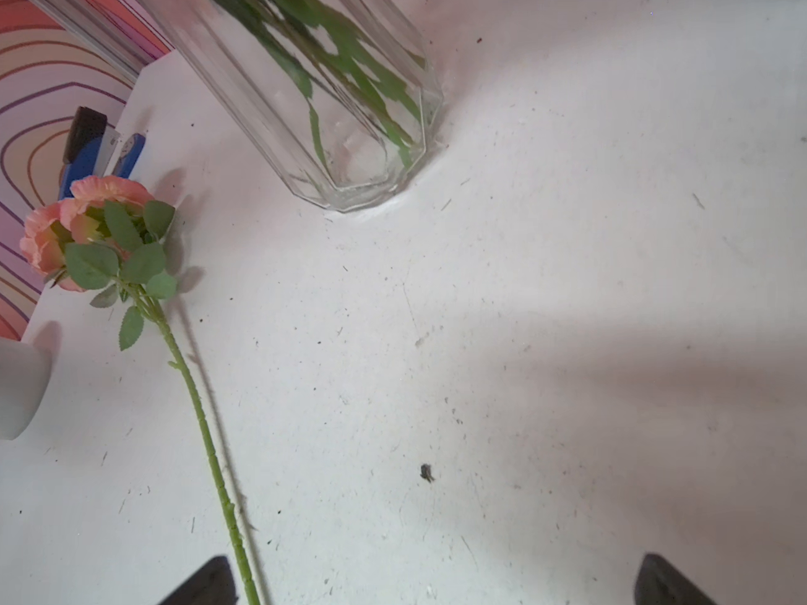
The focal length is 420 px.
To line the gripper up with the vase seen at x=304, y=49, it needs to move 2.5 in left.
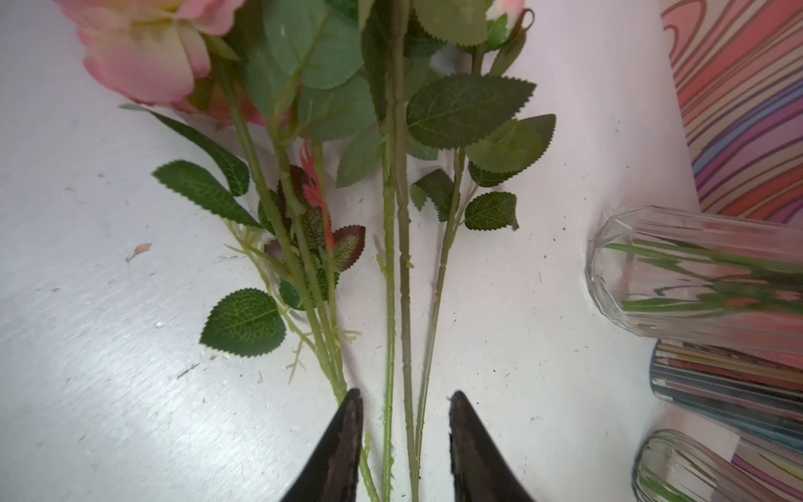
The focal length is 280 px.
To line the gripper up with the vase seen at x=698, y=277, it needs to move 8.6 in right.
